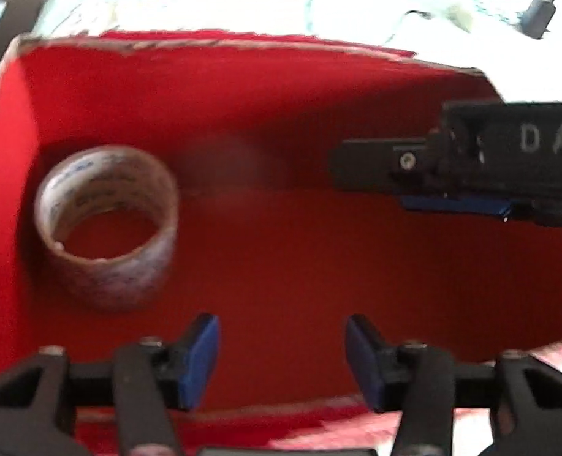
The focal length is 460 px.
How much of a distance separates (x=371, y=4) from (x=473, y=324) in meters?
0.467

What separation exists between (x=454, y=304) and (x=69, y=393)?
0.884 feet

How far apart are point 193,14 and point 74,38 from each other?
29.5 centimetres

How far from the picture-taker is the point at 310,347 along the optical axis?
0.266 meters

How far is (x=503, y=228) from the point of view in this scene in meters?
0.258

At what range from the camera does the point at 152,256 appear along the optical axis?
0.229 meters

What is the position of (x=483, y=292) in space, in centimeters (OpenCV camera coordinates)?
(13.0, 4.3, 27.2)

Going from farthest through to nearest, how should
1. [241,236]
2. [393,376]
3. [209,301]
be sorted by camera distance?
[241,236], [209,301], [393,376]

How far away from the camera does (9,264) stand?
197mm

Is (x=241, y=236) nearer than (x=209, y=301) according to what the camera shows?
No

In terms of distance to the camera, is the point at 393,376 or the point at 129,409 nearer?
the point at 129,409

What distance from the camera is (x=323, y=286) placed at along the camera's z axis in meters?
0.293

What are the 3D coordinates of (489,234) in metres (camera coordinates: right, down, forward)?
(0.134, 0.005, 0.271)

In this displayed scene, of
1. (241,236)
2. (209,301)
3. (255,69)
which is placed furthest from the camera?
(241,236)

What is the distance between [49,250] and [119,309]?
0.187 feet

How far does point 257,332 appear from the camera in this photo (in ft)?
0.873

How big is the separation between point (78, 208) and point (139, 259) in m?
0.083

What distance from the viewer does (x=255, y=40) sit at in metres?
0.228

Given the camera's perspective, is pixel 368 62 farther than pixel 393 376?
Yes

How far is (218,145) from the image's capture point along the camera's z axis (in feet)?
0.937

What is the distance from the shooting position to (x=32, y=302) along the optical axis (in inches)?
9.07

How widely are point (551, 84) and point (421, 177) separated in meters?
0.582

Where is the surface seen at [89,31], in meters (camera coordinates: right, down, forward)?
(-0.201, -0.203, 0.414)
